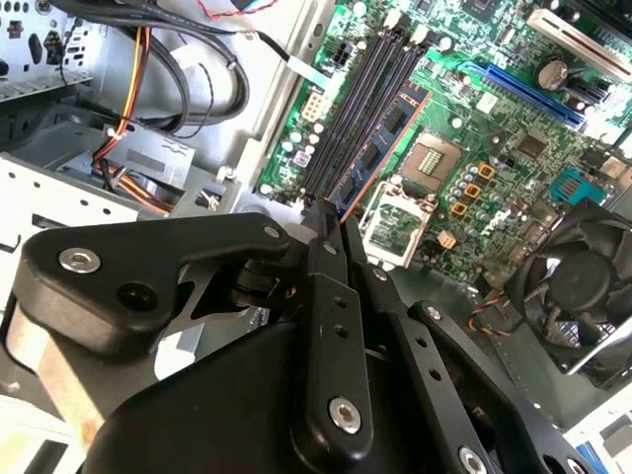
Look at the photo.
Given point x=363, y=30 and point x=252, y=435, return the one farther from the camera. point x=363, y=30
How much distance separates the camera from point x=434, y=218? Report lengths in centimeters. around 34.2 centimetres
Find the distance between point x=167, y=33 and the camera. Report lengths in centimeters. around 27.1 centimetres
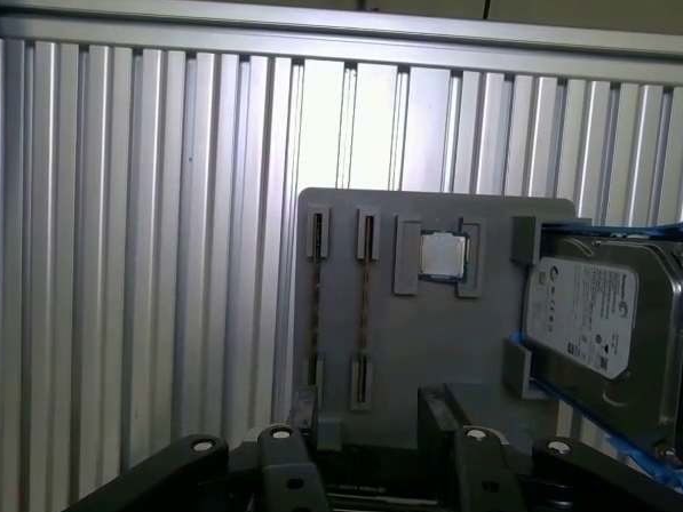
Given the gray holder @ x=427, y=345 and point x=436, y=415, return the one farther from the camera. the gray holder @ x=427, y=345
How much distance separates the camera from the silver hard drive @ x=581, y=312? Report lengths in centimeters. around 26.2 centimetres
Find the distance between the ram @ x=365, y=312 and the camera. Report lengths in centimeters. around 33.5 centimetres
